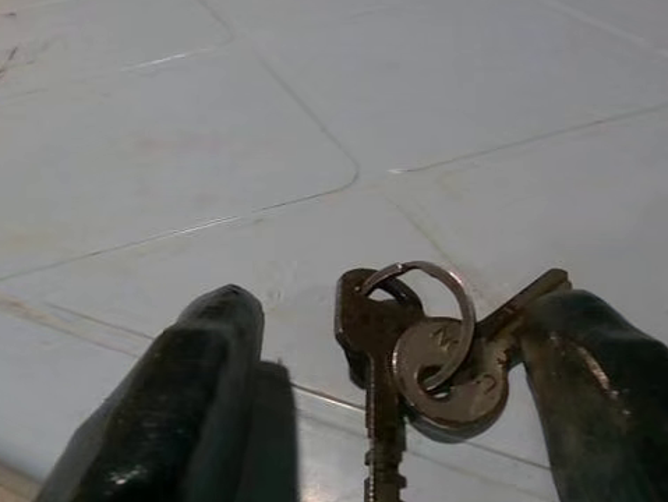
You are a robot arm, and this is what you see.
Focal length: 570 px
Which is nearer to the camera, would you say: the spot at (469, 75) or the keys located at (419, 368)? keys located at (419, 368)
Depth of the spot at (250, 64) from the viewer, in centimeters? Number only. 20.5
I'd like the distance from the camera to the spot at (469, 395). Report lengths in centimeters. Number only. 9.8
